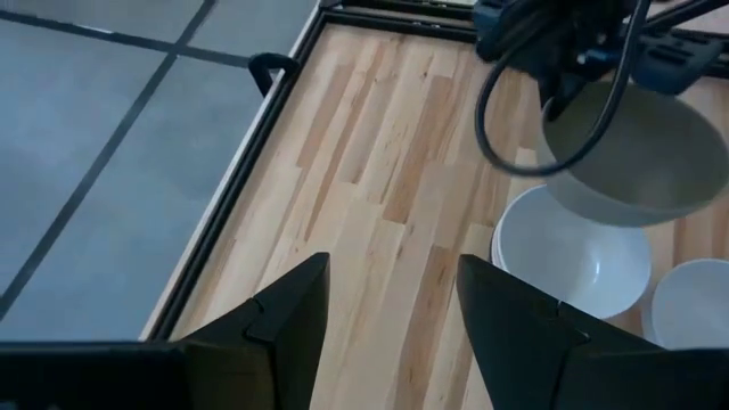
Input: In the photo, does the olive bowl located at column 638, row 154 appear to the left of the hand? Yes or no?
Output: no
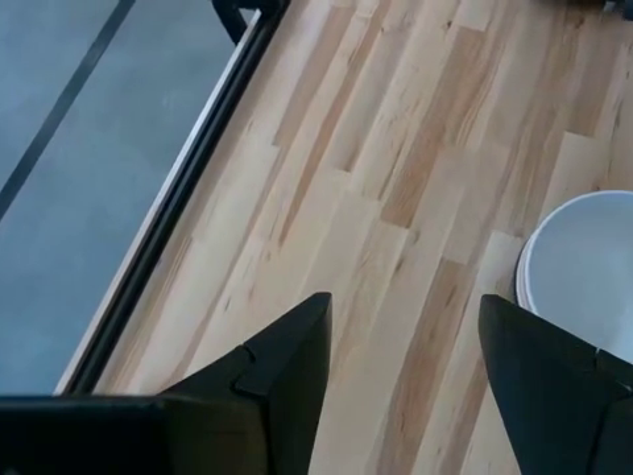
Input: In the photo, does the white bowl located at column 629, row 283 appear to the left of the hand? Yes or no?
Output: no
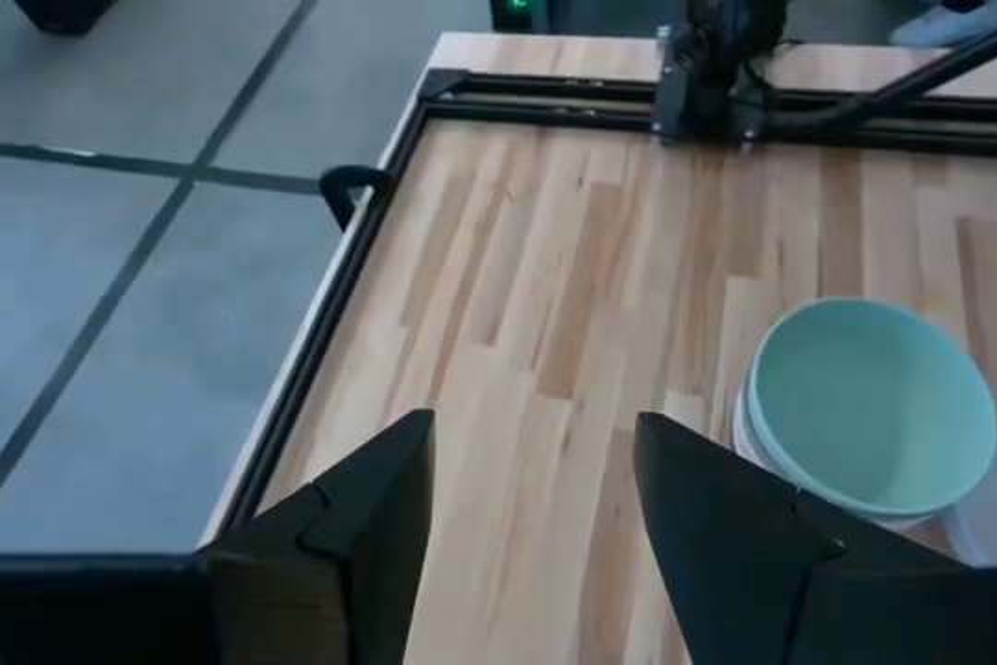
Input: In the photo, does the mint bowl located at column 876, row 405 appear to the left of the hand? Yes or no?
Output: no
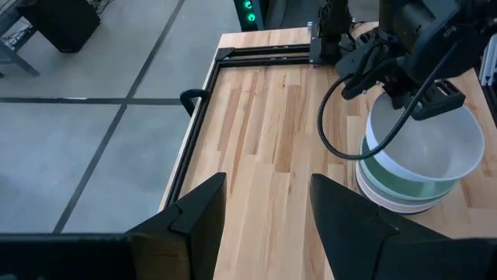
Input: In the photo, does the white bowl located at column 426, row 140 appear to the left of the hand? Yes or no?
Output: no
